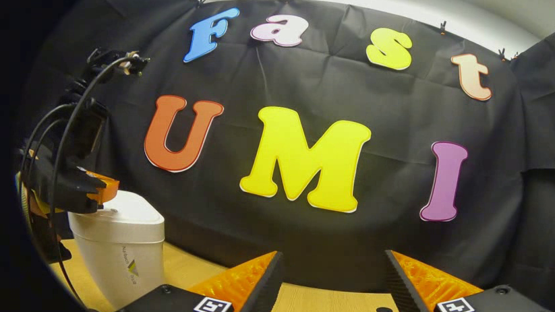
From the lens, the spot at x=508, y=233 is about 40.9 centimetres away.
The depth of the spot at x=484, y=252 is 44.3 centimetres.
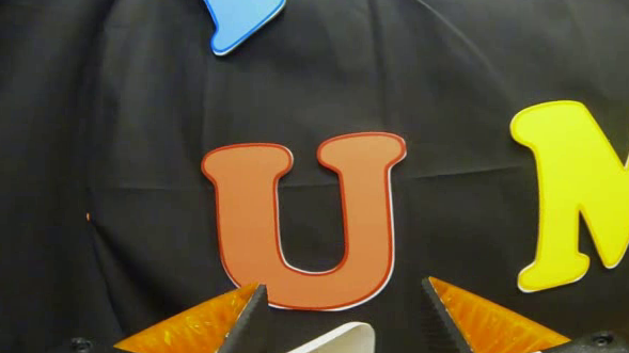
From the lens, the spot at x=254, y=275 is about 48.0 centimetres away.
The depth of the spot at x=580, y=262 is 35.8 centimetres.
